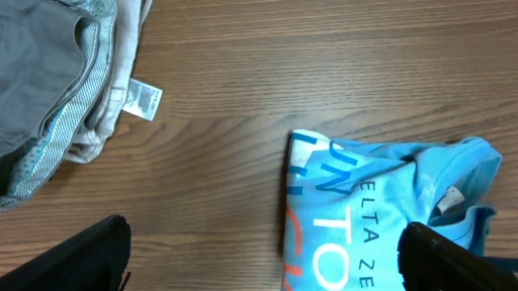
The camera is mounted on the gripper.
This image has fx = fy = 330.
If this photo were printed on thin paper and viewed from the back against a light, which side would the fabric seen at column 365, row 188 be on, left or right? Answer in JSON. Answer: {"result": "left"}
If this photo were rotated 180 degrees, would the fabric seen at column 365, row 188 end up right of centre? Answer in JSON. Answer: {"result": "no"}
Say the small white tag seen at column 143, row 95 is blown rightward. Does it drift toward the middle or the edge of the image? Answer in JSON. Answer: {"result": "the middle"}
